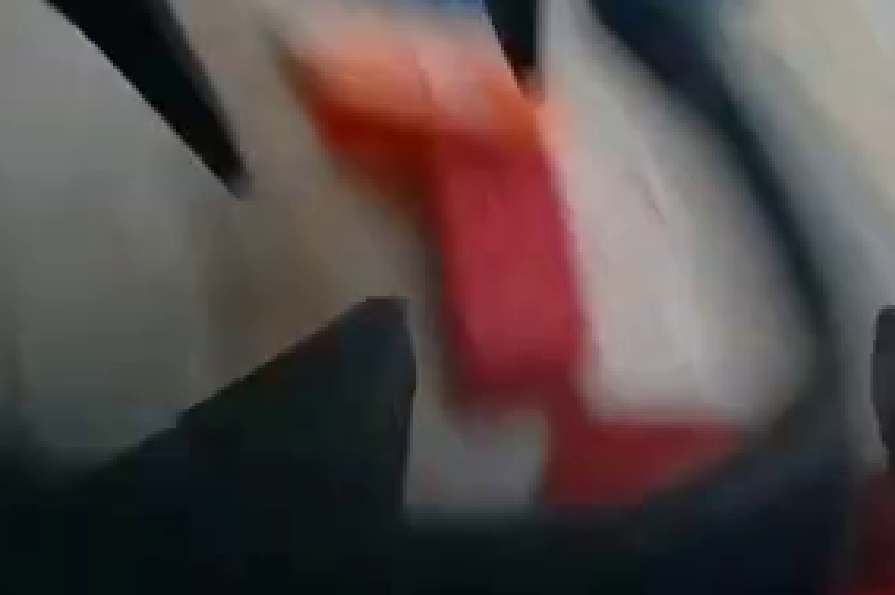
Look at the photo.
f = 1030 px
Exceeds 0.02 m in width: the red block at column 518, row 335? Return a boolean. true
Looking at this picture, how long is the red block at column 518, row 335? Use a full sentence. The longest visible dimension of the red block at column 518, row 335 is 0.064 m.
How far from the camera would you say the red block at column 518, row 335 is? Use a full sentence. The distance between the camera and the red block at column 518, row 335 comes out to 0.232 m.
